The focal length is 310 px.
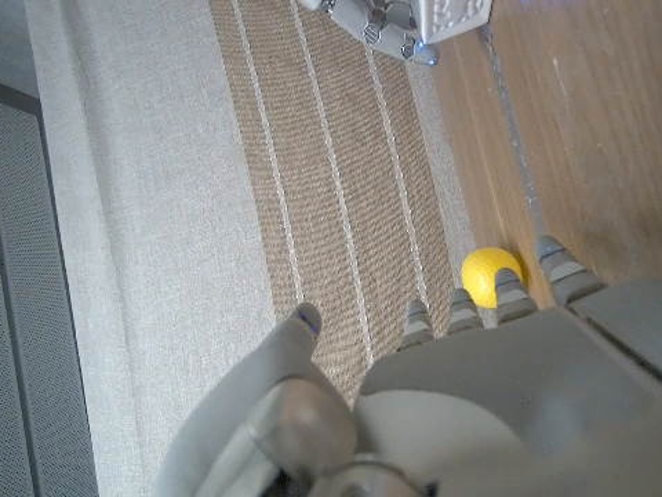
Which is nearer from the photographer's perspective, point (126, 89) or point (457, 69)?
point (457, 69)

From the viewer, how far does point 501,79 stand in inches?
9.15

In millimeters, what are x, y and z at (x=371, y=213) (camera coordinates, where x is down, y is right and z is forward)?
(-55, 72, 523)

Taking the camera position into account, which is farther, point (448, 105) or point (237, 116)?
point (237, 116)

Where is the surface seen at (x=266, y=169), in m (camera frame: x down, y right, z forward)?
(-0.132, -0.113, 0.581)

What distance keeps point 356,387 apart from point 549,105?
0.461m

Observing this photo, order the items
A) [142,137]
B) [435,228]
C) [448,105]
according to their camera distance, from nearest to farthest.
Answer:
[448,105]
[435,228]
[142,137]

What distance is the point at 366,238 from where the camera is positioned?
1.716 ft

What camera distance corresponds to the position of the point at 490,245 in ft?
1.224

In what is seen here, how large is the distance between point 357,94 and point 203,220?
13.94 inches

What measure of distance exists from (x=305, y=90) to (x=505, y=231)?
1.406ft

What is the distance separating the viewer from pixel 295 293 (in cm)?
54.9

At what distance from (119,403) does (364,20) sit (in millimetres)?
725

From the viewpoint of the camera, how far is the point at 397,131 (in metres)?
0.521

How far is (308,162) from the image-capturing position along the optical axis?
56.0 cm

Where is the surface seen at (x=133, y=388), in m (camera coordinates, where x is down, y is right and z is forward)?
(0.247, -0.373, 0.623)

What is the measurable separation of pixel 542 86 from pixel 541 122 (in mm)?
20

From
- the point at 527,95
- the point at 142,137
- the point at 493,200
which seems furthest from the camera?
the point at 142,137

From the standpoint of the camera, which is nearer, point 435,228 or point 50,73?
point 435,228

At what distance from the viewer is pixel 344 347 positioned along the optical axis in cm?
51.9

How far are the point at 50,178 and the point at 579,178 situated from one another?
164.3cm

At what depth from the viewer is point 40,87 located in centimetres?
74.1

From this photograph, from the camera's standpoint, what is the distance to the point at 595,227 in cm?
14.7
